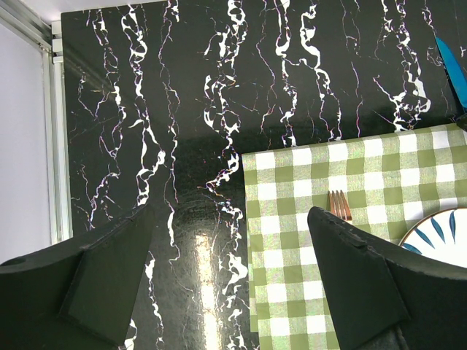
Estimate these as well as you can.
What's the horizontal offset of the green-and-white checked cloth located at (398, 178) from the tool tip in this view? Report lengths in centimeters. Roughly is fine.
About 23 centimeters to the right.
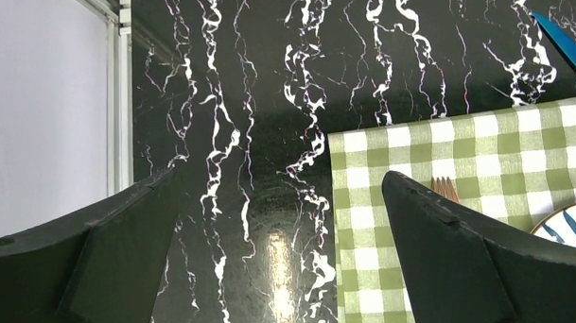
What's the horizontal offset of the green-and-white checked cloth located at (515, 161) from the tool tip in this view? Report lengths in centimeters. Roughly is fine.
About 27 centimeters to the right.
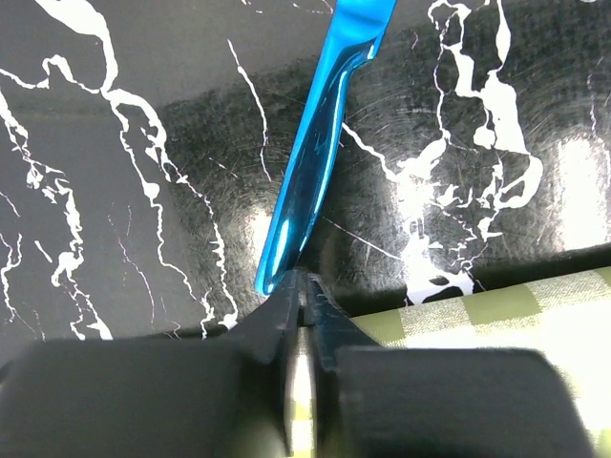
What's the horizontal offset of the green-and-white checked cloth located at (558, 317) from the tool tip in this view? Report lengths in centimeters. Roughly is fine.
About 9 centimeters to the right.
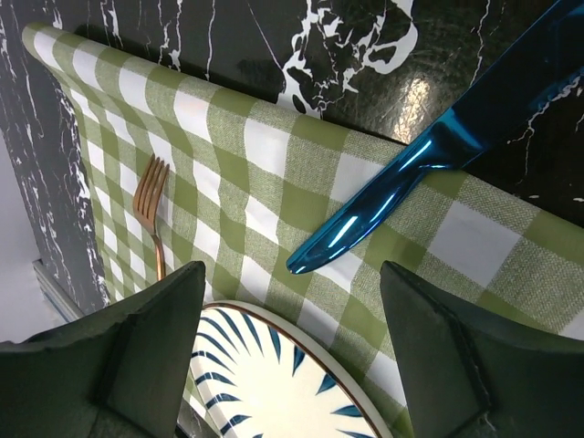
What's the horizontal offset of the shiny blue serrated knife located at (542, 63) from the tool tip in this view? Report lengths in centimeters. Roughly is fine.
About 7 centimeters to the right.
